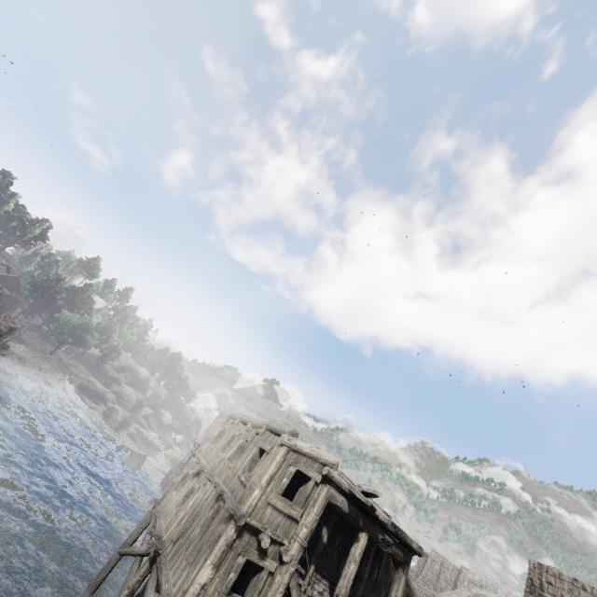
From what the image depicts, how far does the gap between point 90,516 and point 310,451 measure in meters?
21.2

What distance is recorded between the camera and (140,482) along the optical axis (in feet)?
118

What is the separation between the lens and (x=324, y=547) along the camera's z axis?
474 inches

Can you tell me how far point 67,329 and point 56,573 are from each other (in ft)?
202

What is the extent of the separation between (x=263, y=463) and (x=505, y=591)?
43.7 meters

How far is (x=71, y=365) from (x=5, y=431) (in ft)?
186

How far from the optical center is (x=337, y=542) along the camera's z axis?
12.4m

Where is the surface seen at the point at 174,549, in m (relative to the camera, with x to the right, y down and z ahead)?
(-4.44, 9.03, 10.73)

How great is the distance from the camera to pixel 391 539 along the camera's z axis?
36.7ft

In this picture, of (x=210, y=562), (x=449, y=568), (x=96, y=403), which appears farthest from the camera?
(x=96, y=403)

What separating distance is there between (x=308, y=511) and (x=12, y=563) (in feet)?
47.1

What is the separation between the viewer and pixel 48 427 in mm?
32156

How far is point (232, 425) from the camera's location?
16.7 m

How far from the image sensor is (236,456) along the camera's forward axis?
1339 cm

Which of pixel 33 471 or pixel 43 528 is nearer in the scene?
pixel 43 528

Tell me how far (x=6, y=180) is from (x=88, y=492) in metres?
90.7

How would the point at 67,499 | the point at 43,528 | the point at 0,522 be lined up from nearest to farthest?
the point at 0,522 → the point at 43,528 → the point at 67,499

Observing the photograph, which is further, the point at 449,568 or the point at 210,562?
the point at 449,568

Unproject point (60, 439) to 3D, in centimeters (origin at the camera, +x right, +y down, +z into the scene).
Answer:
(-2506, 1486, 3139)

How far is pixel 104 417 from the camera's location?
181 feet

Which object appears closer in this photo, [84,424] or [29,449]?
[29,449]

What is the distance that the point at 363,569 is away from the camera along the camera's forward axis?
1257 cm

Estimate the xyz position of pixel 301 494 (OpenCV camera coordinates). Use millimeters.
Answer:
(114, 6851, 10414)
